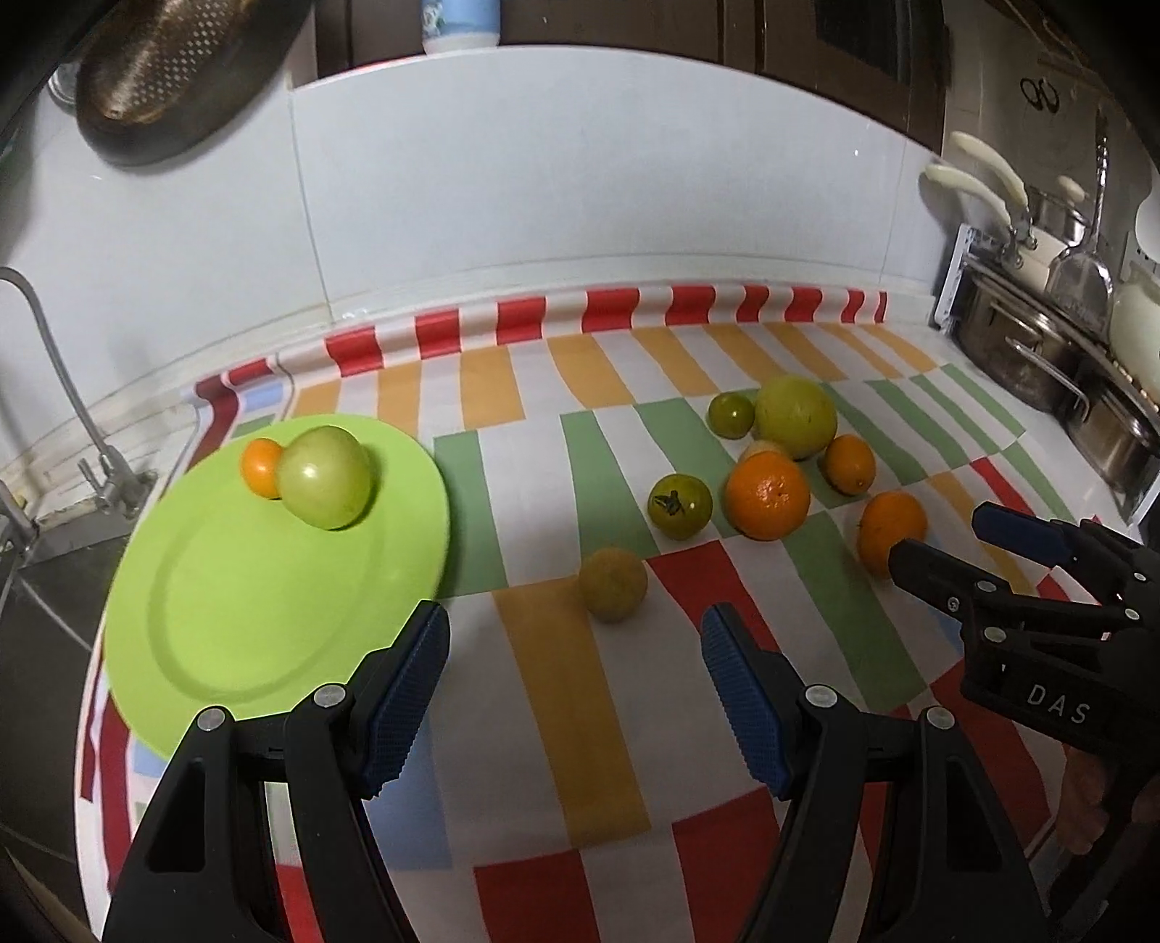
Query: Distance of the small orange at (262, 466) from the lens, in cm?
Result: 20.3 cm
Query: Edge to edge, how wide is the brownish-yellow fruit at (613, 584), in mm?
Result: 27 mm
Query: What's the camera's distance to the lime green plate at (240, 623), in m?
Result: 0.161 m
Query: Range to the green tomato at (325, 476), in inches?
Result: 7.1 in
